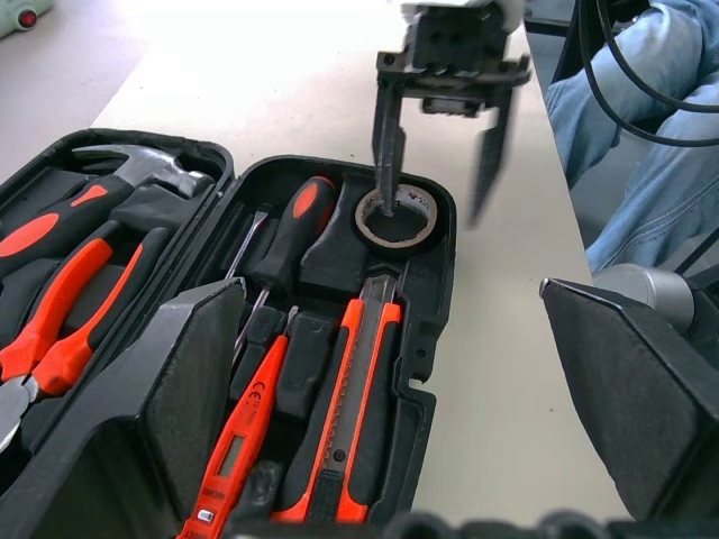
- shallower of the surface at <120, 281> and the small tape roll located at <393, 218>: surface at <120, 281>
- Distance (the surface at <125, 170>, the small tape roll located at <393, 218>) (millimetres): 189
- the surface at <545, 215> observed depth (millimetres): 297
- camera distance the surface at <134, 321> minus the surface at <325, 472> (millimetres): 34
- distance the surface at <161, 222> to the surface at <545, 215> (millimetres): 247
